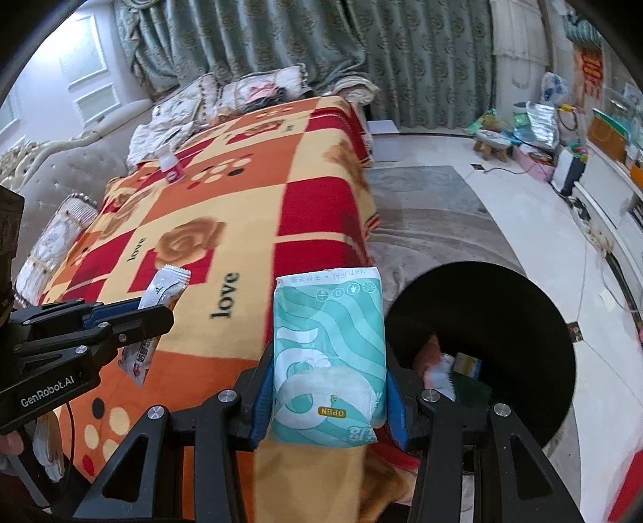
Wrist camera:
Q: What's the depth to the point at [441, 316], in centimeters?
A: 27.6 cm.
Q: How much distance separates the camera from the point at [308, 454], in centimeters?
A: 14.0 cm.
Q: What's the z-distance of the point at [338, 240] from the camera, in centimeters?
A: 26.0 cm.
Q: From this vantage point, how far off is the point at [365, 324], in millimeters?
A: 100 mm.
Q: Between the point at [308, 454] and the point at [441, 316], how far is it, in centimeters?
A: 21.8 cm.
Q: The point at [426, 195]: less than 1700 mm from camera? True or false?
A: True.
